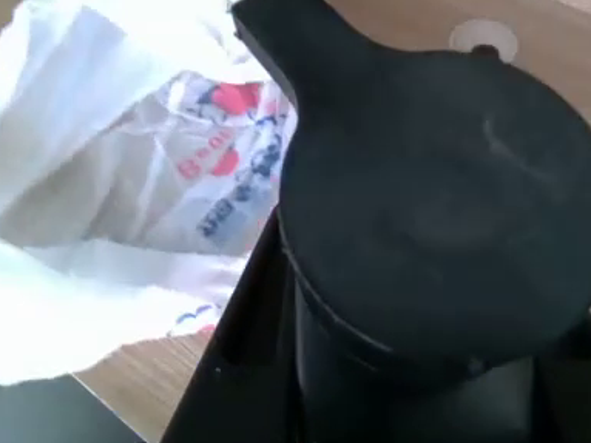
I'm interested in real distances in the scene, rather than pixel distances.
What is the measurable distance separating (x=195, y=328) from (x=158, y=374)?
5.9 centimetres

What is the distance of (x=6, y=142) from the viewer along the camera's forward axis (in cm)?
40.0

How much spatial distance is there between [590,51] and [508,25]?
0.07 meters

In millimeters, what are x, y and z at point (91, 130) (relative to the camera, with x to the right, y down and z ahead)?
(-163, -73, 421)

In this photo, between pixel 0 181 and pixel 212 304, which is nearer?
pixel 212 304

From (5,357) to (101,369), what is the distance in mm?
57

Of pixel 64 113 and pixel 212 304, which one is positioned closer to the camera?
pixel 212 304

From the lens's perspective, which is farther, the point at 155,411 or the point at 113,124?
the point at 113,124

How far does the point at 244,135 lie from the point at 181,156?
0.176 feet

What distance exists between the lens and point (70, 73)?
40.5 centimetres

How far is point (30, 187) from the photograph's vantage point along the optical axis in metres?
0.41

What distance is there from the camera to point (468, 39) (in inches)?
16.69

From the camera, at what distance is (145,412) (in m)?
0.33

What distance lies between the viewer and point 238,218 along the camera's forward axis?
0.38 meters

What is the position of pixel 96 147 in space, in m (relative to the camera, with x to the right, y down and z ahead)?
(-0.159, -0.059, 0.419)

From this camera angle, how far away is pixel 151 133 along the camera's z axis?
42.4 centimetres

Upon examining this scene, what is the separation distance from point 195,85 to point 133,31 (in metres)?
0.06

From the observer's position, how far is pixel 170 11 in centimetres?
39.1

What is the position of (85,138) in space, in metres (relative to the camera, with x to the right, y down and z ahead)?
(-0.168, -0.067, 0.420)

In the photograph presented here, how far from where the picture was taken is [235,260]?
1.101 feet

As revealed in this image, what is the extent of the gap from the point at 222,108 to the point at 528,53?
262 millimetres
